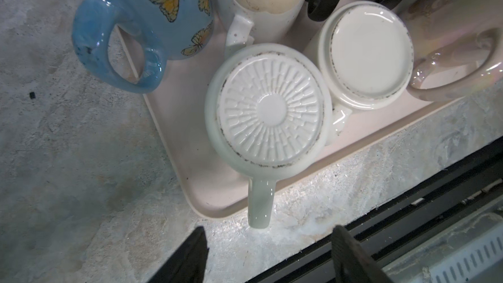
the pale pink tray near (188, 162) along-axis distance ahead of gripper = 105 mm
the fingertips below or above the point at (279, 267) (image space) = Above
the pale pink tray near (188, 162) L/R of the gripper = Left
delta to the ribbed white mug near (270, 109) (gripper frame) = 3 mm to the right, 39 mm up, 59 mm forward
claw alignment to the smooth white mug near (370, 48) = 82 mm to the right, 72 mm up
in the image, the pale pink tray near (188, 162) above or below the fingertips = Above
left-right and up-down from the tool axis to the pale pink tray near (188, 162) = 82 mm to the left, 36 mm down
